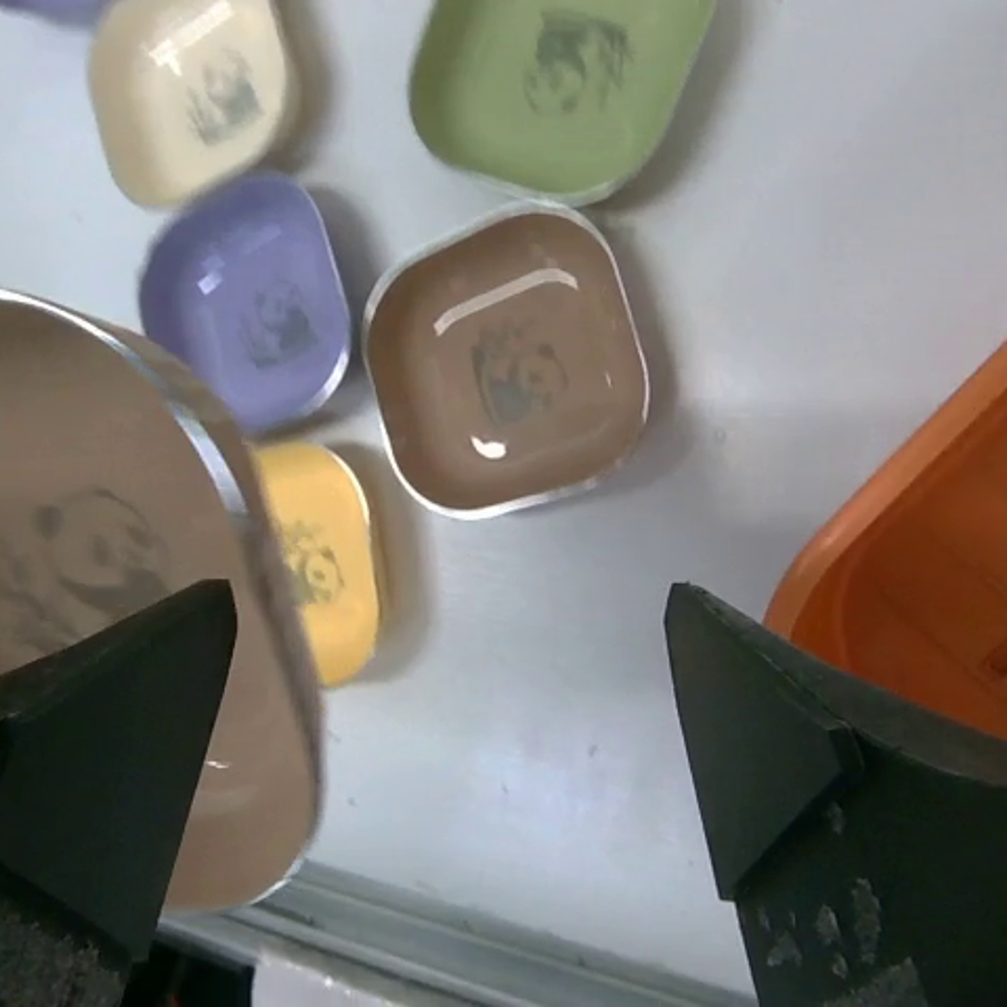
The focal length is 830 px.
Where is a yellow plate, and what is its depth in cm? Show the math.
Pixel: (317, 502)
Edges: (299, 443), (363, 664)
Span in the image = sqrt((363 - 299)^2 + (664 - 443)^2) = 230 px
Real span: about 13.5 cm
Depth = focal length * real span / span in the image = 830 * 13.5 / 230 = 48.7 cm
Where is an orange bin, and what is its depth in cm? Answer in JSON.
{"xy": [966, 586], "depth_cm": 34.7}
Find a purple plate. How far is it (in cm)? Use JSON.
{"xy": [242, 298], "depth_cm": 51.5}
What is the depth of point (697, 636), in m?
0.13
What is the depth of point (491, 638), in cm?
45.6
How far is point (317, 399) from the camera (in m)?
0.47
